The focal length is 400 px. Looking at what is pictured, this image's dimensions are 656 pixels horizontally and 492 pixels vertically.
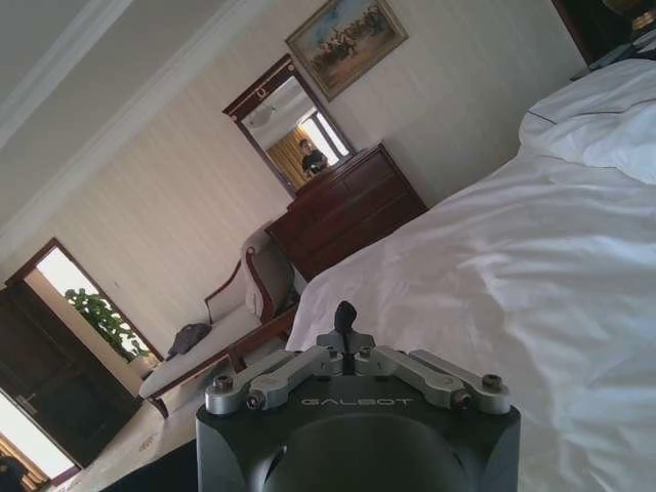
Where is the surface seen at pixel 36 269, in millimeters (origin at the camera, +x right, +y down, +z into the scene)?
(-3197, 220, 4420)

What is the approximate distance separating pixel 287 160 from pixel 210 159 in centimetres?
73.0

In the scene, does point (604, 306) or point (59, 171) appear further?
point (59, 171)

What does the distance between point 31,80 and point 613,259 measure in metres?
3.705

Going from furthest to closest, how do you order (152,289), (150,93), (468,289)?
(152,289) → (150,93) → (468,289)

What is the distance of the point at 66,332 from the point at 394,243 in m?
4.577

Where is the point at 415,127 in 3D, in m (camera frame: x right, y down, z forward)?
(0.768, -1.019, 3.355)

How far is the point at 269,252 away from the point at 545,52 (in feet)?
8.778

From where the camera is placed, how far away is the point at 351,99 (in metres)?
3.355

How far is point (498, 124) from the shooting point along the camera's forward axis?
3252 millimetres

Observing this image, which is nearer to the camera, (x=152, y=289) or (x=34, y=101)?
(x=34, y=101)

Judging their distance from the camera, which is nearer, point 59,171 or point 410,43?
point 410,43

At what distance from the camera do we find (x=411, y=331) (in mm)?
885

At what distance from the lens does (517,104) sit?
10.445ft

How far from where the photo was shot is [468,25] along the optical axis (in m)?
3.059

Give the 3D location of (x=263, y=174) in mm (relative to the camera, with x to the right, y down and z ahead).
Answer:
(-544, -678, 3653)

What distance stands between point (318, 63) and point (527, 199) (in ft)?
8.834

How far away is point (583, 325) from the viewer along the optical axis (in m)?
0.570

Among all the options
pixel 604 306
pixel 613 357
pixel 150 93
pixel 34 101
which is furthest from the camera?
pixel 150 93

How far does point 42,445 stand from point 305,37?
4.571 metres

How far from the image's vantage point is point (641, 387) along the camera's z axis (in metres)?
0.457

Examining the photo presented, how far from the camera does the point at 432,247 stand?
48.16 inches

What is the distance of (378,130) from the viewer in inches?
134.05
